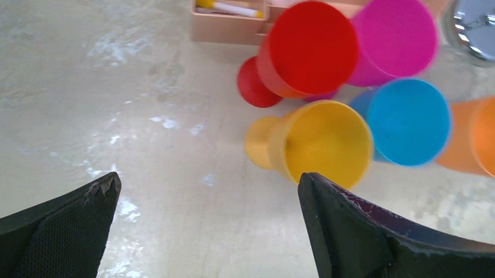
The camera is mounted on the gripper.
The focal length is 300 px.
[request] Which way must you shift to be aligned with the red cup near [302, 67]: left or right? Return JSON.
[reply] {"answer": "right"}
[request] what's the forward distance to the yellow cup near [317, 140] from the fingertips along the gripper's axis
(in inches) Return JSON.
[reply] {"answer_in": 5.2}
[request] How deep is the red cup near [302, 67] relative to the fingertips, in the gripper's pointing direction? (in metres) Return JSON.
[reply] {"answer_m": 0.165}
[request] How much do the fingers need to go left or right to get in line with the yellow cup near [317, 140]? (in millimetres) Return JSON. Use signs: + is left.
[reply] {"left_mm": -104}
